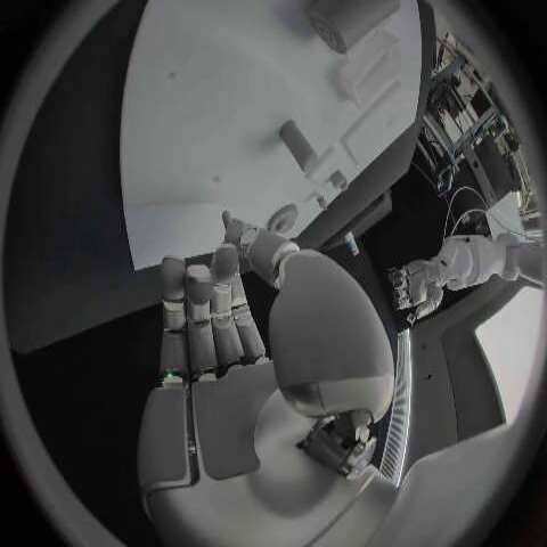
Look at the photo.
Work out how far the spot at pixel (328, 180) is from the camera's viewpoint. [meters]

approximately 0.236 meters

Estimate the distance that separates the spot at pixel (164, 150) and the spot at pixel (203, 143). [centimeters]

approximately 3.0 centimeters

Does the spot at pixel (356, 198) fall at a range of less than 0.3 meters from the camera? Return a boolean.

false

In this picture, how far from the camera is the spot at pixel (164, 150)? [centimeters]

approximately 7.8 centimeters

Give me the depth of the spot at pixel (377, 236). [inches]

approximately 101.7 inches

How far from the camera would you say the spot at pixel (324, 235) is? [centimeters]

approximately 65.6 centimeters

